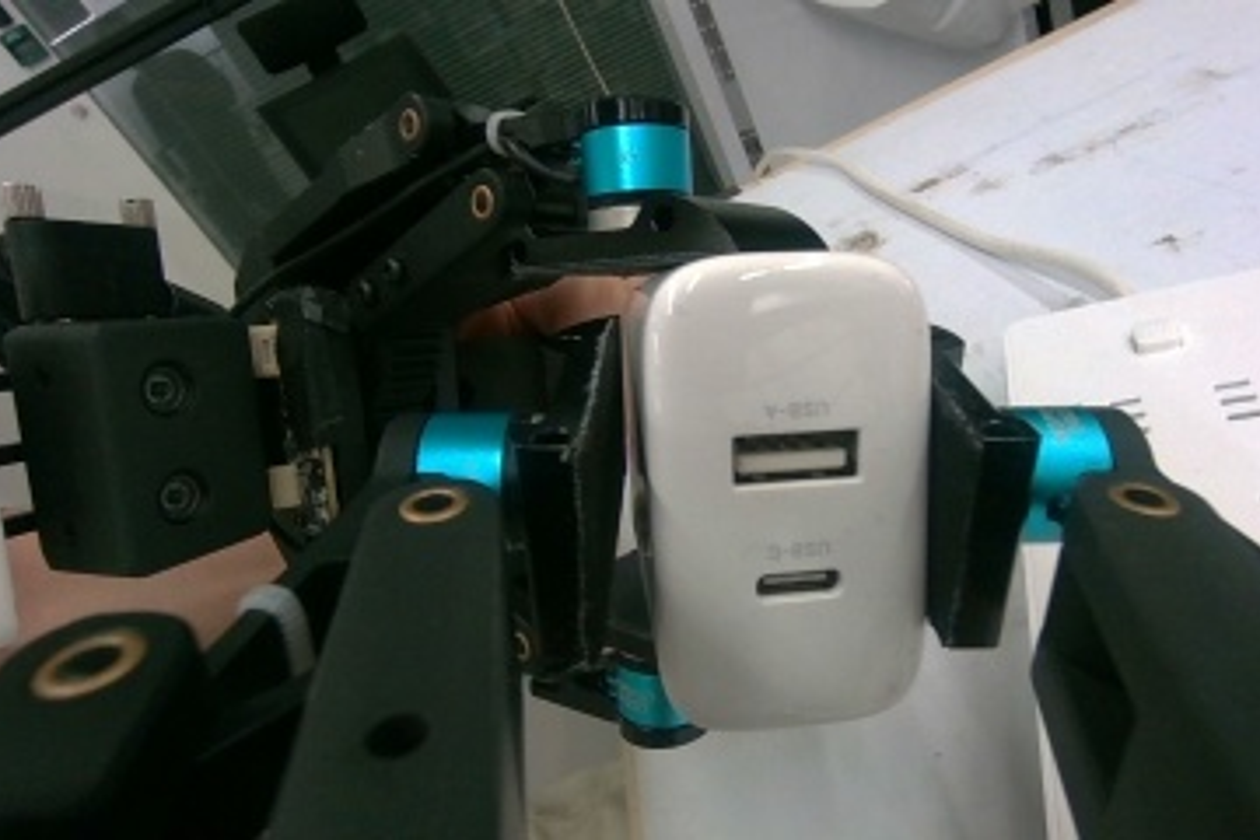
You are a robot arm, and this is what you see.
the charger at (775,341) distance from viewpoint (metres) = 0.088
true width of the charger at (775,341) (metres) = 0.035
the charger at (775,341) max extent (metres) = 0.057
